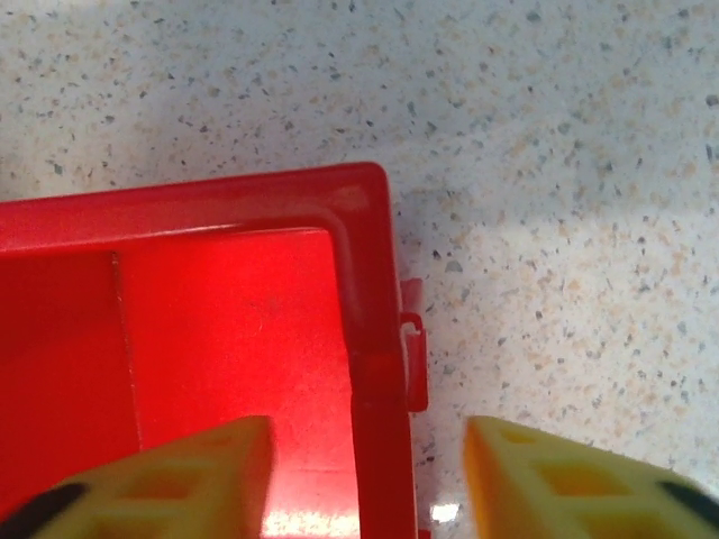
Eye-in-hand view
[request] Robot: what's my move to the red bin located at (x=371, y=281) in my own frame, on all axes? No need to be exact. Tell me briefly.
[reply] The fingertips need to go 0 mm to the right, 39 mm up and 4 mm back.
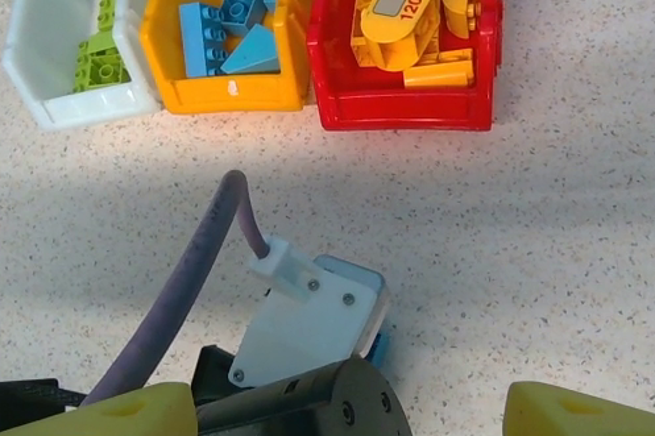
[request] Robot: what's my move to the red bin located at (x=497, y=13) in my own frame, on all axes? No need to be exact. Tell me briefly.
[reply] The fingertips need to go 93 mm to the right, 44 mm up and 267 mm forward.
